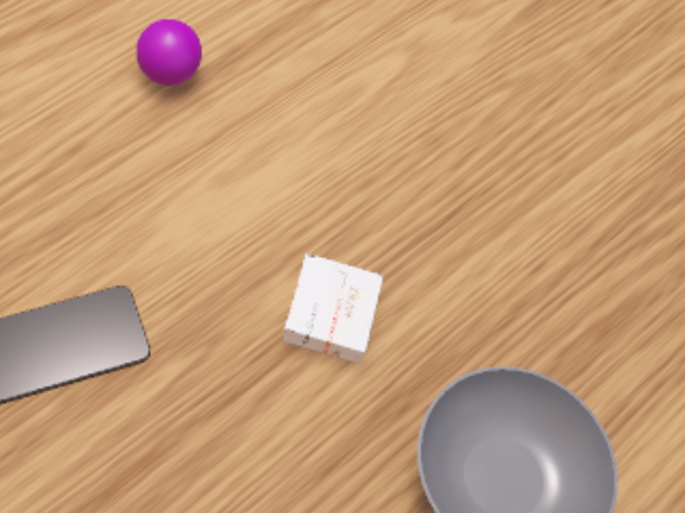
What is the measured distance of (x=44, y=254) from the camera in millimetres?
1059

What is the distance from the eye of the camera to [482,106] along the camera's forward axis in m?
1.219

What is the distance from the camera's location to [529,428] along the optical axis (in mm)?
1055

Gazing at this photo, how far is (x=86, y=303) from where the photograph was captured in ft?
3.397

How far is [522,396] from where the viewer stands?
105.0 centimetres

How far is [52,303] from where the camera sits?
3.382 feet

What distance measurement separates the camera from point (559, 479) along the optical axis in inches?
40.92

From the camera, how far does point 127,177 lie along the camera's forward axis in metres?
1.110

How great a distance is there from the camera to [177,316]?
1.054m
